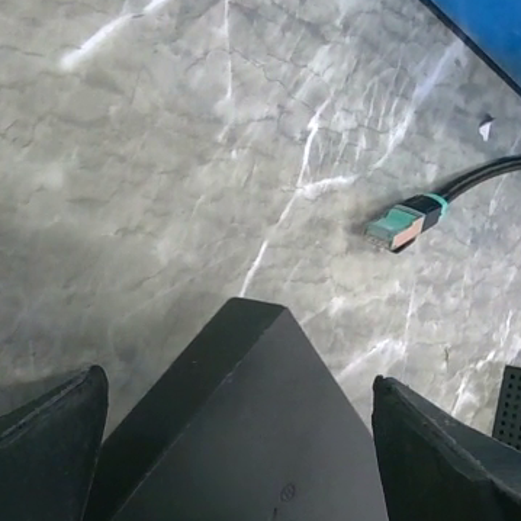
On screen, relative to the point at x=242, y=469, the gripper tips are higher.
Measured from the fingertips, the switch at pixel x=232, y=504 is 0.034 m away.
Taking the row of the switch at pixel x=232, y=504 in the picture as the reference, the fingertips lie above it.
